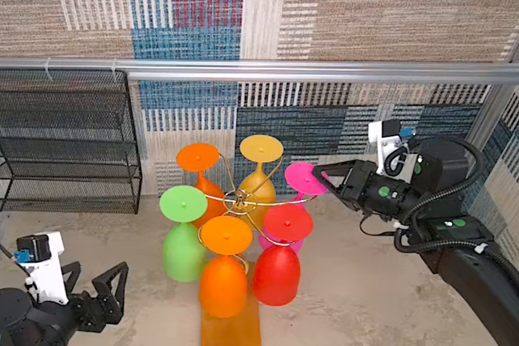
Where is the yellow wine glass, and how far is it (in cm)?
(259, 195), 89.9 cm
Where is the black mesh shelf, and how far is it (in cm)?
(41, 140), 112.6 cm
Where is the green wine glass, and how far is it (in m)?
(183, 205), 0.752 m
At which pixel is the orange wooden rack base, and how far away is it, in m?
(242, 333), 0.970 m
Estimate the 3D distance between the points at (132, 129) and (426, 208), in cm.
63.3
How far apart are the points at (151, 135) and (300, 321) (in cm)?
54.5
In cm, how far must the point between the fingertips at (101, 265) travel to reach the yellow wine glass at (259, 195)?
34.6
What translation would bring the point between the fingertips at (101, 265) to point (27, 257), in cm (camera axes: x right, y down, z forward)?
-6.2, -1.4, -12.6
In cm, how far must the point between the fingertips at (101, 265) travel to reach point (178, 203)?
15.5
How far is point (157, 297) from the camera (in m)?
1.050
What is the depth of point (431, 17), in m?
0.923
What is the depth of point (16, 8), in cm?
88.3
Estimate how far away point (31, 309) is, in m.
0.515
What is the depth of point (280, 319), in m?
1.012
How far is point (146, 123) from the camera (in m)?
1.107
